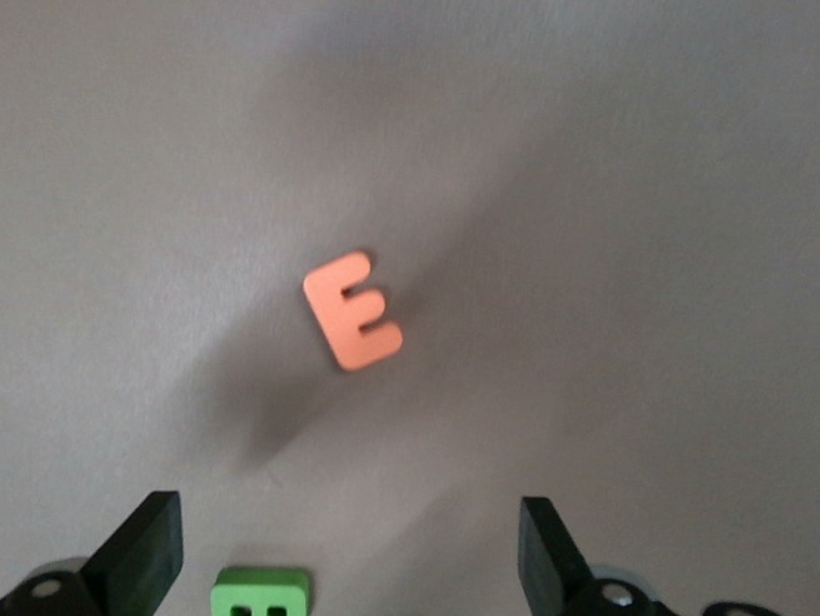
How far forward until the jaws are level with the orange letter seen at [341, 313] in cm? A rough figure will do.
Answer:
1 cm
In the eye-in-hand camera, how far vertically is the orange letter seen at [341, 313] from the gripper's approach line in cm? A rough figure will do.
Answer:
up by 6 cm
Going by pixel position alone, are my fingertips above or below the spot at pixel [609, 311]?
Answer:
below
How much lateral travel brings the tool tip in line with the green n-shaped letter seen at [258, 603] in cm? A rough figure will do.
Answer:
left by 3 cm
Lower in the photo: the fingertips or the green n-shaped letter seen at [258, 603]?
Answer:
the green n-shaped letter seen at [258, 603]
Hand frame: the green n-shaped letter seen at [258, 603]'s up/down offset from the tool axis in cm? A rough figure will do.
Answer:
down by 4 cm
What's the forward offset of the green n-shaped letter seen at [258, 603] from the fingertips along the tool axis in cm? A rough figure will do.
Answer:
2 cm
